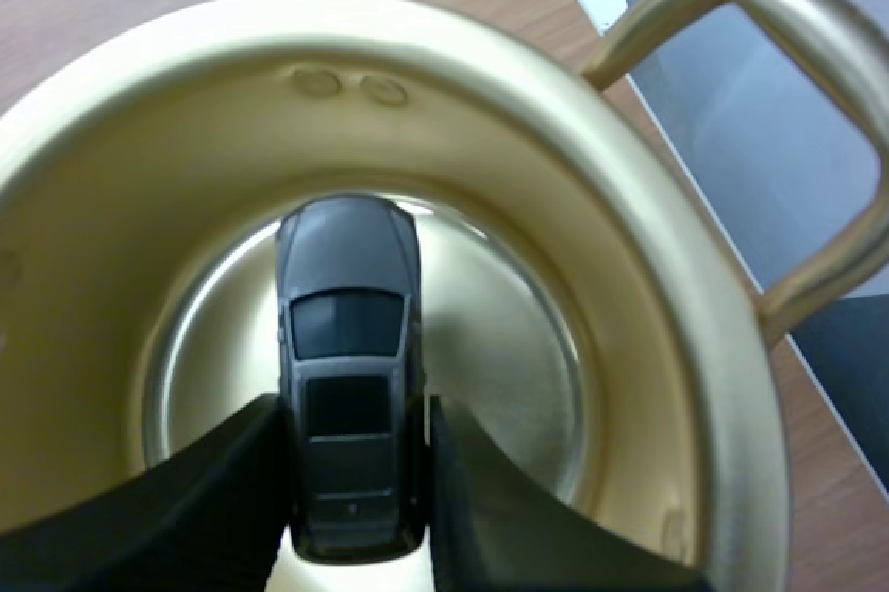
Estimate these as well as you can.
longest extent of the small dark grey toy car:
7 centimetres
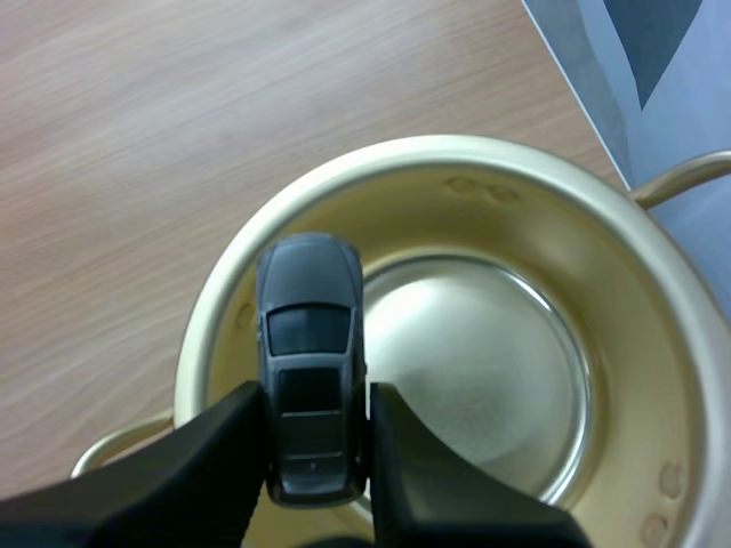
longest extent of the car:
7 centimetres
